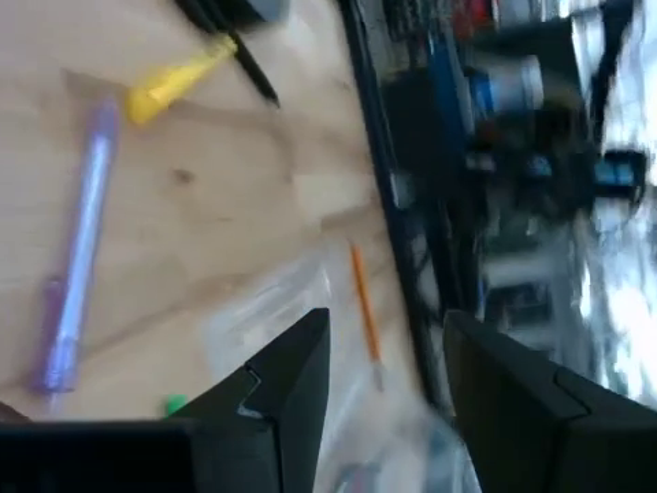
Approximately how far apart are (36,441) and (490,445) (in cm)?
7.0

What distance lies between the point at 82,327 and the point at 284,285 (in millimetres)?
181

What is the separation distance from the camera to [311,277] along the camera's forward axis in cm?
40.3

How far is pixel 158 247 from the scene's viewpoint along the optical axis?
232 mm

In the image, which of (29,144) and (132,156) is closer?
(29,144)

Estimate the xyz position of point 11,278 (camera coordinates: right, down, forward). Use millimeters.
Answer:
(-113, 12, 162)

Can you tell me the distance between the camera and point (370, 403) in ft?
1.603

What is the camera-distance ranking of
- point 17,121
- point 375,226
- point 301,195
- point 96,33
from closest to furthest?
point 17,121
point 96,33
point 301,195
point 375,226

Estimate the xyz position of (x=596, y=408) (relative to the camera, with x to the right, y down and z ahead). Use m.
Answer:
(0.037, 0.022, 0.058)

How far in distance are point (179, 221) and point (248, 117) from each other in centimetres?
13.1

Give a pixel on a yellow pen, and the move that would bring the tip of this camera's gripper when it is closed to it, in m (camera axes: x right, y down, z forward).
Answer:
(179, 80), offset (-0.100, -0.116, 0.149)

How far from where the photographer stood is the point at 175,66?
0.889 ft

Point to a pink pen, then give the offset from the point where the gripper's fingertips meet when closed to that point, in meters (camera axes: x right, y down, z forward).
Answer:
(78, 254), offset (-0.117, -0.017, 0.077)

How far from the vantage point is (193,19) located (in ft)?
0.993

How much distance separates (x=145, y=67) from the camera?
249 millimetres

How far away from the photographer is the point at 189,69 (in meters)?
0.272

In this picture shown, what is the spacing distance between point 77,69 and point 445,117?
500mm

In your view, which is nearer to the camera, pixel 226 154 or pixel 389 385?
pixel 226 154

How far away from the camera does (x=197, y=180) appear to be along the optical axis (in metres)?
0.273
